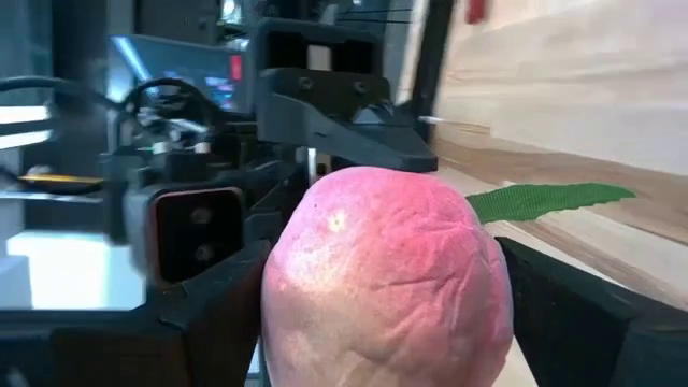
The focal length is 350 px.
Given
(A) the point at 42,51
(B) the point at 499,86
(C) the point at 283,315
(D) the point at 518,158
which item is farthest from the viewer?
(A) the point at 42,51

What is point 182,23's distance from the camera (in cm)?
303.6

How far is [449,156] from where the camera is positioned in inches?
20.82

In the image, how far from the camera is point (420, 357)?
0.074 metres

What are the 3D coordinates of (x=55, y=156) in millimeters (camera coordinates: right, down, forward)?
(-2651, -337, 3087)

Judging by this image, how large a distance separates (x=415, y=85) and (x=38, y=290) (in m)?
3.892

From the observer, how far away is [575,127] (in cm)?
31.7

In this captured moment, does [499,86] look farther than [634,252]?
Yes

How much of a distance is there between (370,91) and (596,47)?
0.257m

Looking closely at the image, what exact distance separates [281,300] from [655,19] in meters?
0.339

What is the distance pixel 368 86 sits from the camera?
17.3 centimetres

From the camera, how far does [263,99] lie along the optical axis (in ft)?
0.532

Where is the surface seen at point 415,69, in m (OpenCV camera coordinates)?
(0.120, -0.231, 0.642)

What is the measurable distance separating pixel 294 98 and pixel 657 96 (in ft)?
0.882

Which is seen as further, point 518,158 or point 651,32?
point 518,158

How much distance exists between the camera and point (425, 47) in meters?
0.614

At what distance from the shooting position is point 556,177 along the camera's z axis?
334 millimetres
